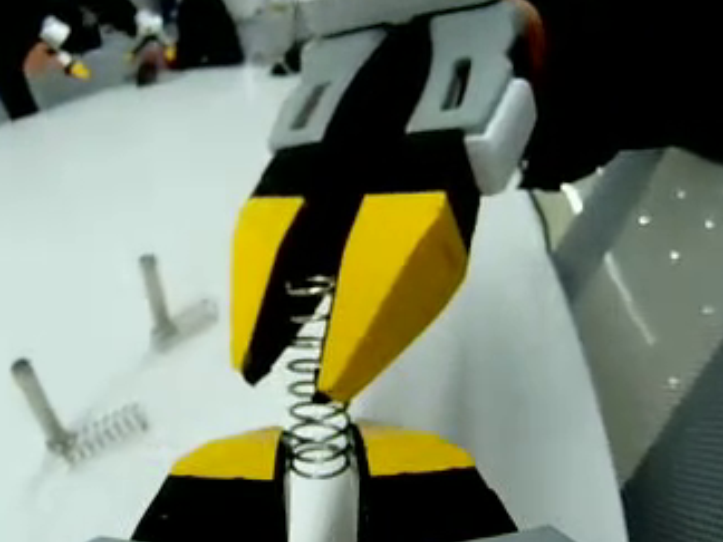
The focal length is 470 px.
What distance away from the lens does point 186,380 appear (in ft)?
0.849

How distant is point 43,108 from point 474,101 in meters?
1.417

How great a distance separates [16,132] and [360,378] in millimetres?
1141

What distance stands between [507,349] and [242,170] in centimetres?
41.3

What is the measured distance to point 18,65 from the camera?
100.8 centimetres

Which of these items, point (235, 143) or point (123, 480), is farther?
point (235, 143)

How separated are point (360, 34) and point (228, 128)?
2.219ft

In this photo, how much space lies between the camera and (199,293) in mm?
337

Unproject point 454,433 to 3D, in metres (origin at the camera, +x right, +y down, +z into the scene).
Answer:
(0.049, 0.084, 0.231)

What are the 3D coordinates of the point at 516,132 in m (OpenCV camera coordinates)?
(0.043, -0.036, 0.119)

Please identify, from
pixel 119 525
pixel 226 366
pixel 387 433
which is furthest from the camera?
pixel 226 366

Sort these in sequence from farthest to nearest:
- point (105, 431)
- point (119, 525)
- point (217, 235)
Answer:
point (217, 235) > point (105, 431) > point (119, 525)

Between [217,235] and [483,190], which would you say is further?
[217,235]

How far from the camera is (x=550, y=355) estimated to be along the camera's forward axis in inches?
10.95

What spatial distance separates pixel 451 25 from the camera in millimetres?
140

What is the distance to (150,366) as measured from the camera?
26.5 centimetres

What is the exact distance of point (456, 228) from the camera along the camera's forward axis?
0.107 metres

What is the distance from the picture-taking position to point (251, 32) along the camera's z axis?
2.115m

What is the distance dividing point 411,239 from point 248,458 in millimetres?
57

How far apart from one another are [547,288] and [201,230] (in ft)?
1.009

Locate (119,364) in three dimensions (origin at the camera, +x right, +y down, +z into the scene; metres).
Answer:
(-0.148, 0.063, 0.264)

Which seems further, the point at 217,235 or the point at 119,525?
the point at 217,235

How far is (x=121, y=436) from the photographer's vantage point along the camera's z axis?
0.217 meters
